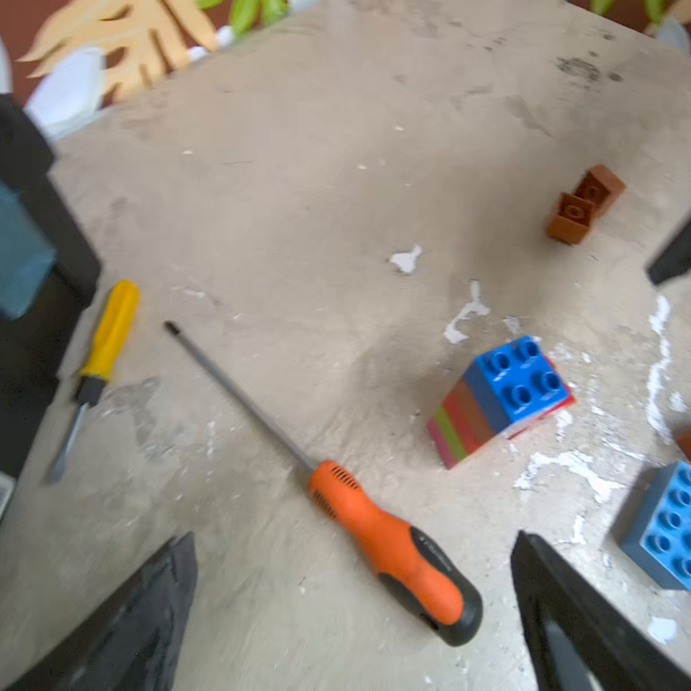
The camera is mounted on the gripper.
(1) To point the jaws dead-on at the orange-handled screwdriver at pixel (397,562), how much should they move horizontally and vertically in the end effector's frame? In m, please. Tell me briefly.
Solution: Go 0.019 m right and 0.094 m down.
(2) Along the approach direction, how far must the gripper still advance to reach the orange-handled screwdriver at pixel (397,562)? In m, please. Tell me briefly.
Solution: 0.064 m more.
